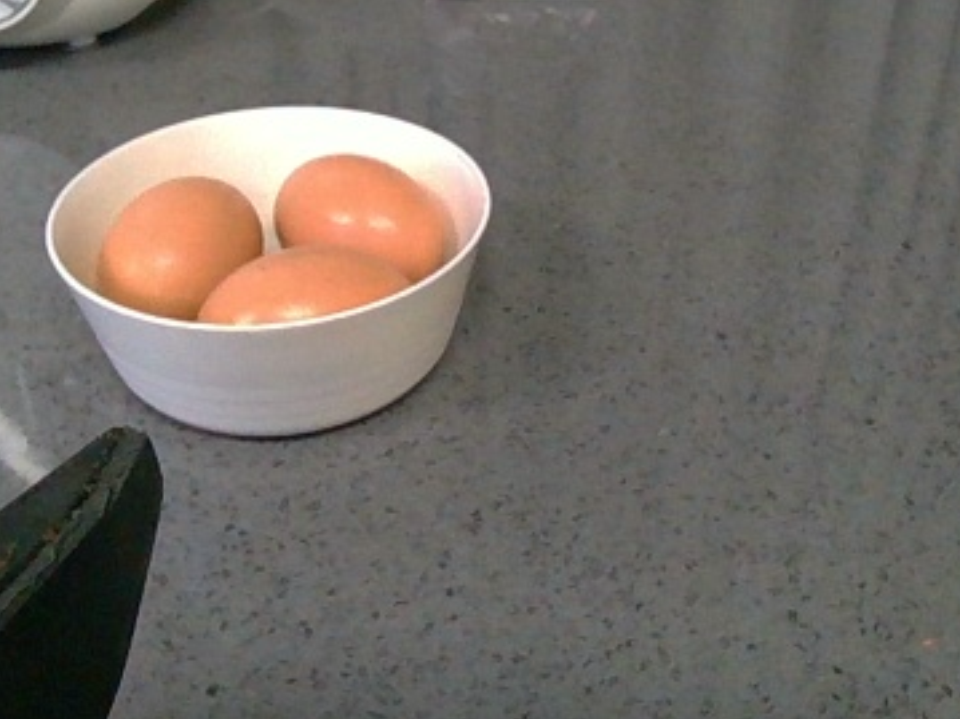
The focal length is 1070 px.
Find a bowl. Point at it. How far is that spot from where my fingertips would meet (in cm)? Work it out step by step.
Where the fingertips would meet: at (572, 464), depth ≈ 10.0 cm
Bowl: at (282, 378), depth ≈ 25.4 cm
Ahead = object depth - fingertip depth = 25.4 - 10.0 = 15.4 cm
Right of the fingertips ≈ -5.7 cm
Down from the fingertips ≈ 1.4 cm
Straight-line distance = √(ahead² + right² + down²) = √(15.4² + (-5.7)² + 1.4²) = 16.5 cm
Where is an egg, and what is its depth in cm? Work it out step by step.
Pixel: (292, 284)
Edges: (206, 299), (393, 267)
Apparent span = √((393 - 206)² + (299 - 267)²) = 190 px
Real span ≈ 4.8 cm
Depth = focal length · real span / apparent span = 1070 · 4.8 / 190 = 27.0 cm
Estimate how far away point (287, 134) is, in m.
0.337
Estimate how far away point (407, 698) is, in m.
0.214
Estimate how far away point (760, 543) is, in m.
0.251
